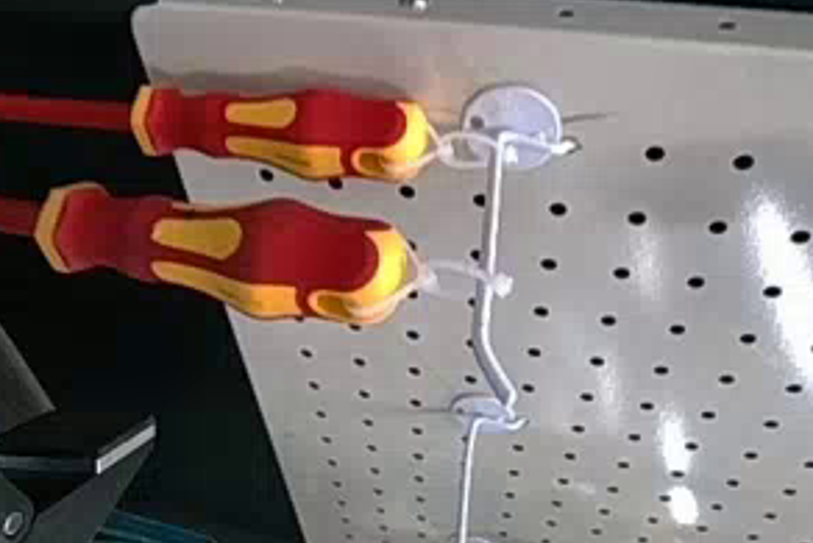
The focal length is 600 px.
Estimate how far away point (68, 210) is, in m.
0.162
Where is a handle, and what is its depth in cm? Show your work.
Pixel: (327, 135)
Opposite edges: (131, 126), (426, 137)
Apparent span = √((426 - 131)² + (137 - 126)²) = 295 px
Real span ≈ 10.1 cm
Distance from the camera = focal length × real span / apparent span = 600 × 10.1 / 295 = 20.5 cm
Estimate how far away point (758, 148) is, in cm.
19.8
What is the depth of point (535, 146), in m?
0.207
